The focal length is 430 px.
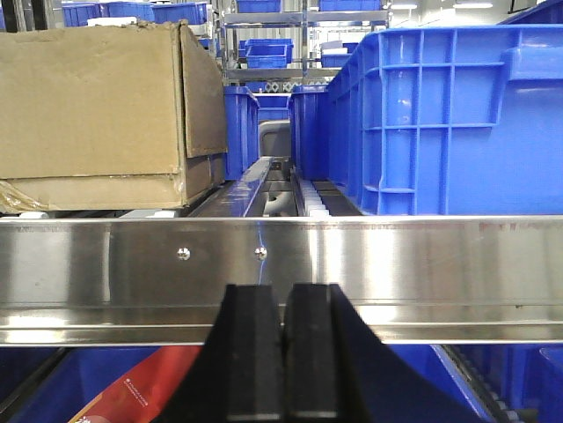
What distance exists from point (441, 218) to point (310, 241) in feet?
0.308

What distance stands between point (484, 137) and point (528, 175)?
5.0 cm

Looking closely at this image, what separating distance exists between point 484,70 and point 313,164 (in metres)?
0.511

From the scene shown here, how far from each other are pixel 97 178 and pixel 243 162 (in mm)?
384

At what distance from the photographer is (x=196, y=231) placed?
0.323 m

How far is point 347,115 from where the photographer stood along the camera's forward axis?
516mm

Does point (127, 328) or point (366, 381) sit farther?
point (127, 328)

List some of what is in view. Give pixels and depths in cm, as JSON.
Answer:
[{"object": "ribbed blue plastic bin", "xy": [449, 123], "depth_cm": 36.1}]

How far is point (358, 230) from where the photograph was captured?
317 millimetres

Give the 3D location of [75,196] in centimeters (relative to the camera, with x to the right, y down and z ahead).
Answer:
(-22.2, -0.1, 47.0)

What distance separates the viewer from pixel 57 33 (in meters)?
0.443

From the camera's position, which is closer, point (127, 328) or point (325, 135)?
point (127, 328)

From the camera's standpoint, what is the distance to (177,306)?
32.6cm

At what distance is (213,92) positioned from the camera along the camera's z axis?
63.6 cm

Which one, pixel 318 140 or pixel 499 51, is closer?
pixel 499 51

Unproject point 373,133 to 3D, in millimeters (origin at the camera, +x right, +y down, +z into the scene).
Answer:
(82, -57, 390)

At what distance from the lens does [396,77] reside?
36.2 centimetres

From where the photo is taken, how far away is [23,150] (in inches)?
18.12
